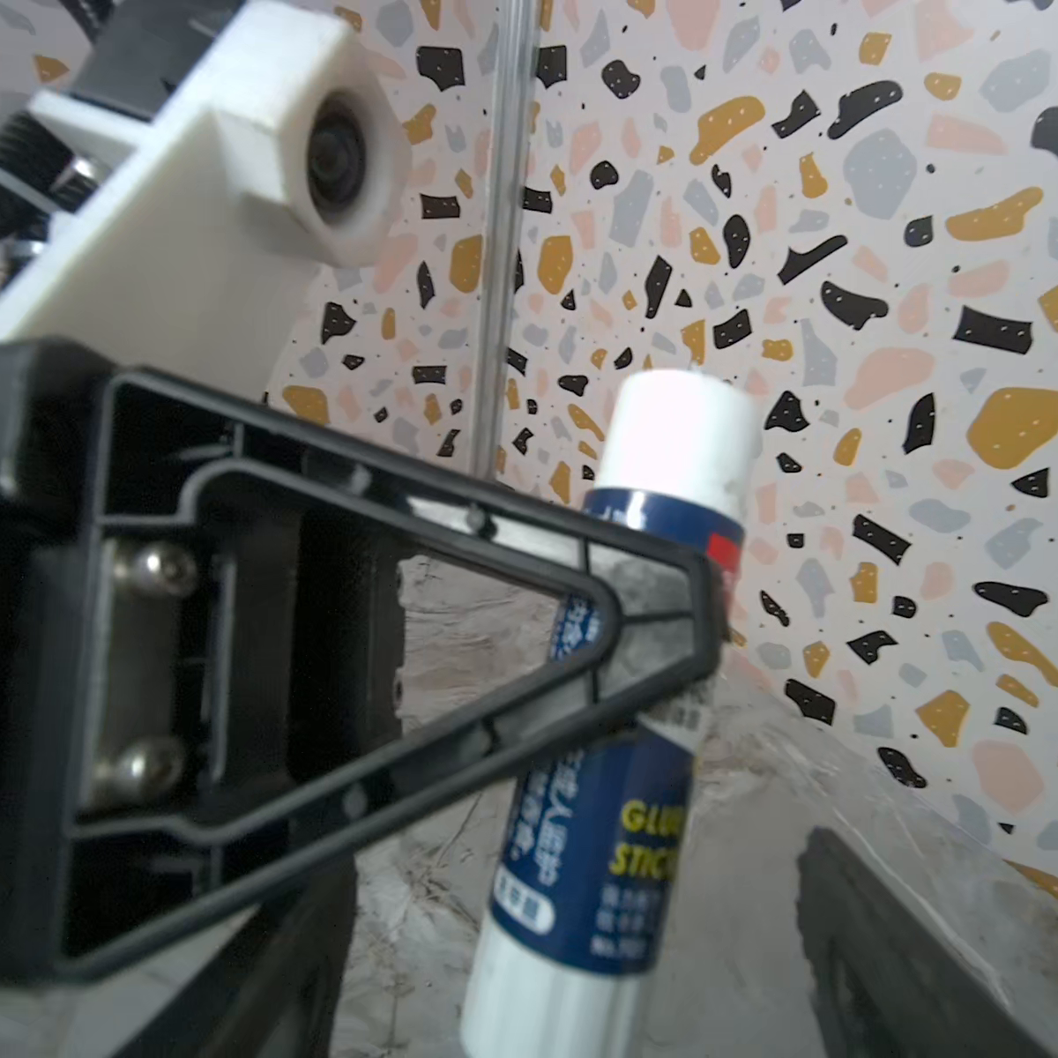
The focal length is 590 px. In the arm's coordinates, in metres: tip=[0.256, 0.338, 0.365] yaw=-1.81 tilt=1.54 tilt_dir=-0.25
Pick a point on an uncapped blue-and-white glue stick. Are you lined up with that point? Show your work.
Uncapped blue-and-white glue stick: pixel (598, 825)
Where the gripper would land if lowered straight down: (573, 863)
Error right in the image ≈ 0.000 m
Error up in the image ≈ -0.010 m, after correcting for the viewing angle (in raw pixels, the point is above the landing spot)
Image right, in the arm's axes = (cos(yaw), sin(yaw)) = (cos(-1.81), sin(-1.81)) = (-0.237, -0.972)
Image up, in the arm's axes = (-sin(yaw), cos(yaw)) = (0.972, -0.237)
Move = error right × image right + error up × image up = 0.000 × (-0.237, -0.972) + (-0.010) × (0.972, -0.237) = (-0.010, 0.002) m
Goal = tip + move = (0.256, 0.338) + (-0.010, 0.002) = (0.246, 0.340) m
Length of the move = √((-0.010)² + 0.002²) = 0.010 m
Lined up (within 0.02 m)? 0.010 < 0.02, so yes
